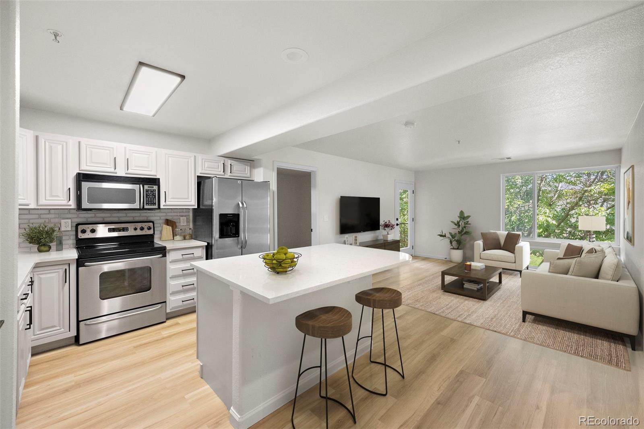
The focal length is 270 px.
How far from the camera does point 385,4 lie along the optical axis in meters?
1.41

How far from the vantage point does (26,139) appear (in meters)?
2.59

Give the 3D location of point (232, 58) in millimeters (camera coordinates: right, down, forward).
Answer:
(-621, -1083, 1914)

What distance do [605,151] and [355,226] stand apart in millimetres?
4788

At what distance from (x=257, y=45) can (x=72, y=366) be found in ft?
10.1

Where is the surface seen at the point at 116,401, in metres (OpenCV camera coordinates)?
(-1.46, 1.33, 1.96)

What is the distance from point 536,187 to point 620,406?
5114mm

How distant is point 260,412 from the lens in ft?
5.82

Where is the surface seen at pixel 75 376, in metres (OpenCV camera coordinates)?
(-2.02, 1.33, 2.26)

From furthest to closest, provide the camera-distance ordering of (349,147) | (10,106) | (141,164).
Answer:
(349,147) → (141,164) → (10,106)

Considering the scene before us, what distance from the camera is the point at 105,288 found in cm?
291

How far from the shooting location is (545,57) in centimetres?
141

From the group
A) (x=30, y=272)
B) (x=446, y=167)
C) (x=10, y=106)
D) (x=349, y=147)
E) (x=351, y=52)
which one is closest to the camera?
(x=10, y=106)

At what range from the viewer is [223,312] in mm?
1900

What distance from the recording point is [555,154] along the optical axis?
537 cm

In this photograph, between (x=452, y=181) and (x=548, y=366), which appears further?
(x=452, y=181)

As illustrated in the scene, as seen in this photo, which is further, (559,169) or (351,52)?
(559,169)

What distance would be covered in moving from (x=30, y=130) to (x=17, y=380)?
235cm

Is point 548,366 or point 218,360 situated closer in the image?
point 218,360

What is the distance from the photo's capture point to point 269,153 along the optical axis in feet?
14.0

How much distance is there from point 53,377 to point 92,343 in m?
0.60

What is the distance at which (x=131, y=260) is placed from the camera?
3047 millimetres

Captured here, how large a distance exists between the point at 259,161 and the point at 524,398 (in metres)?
3.89
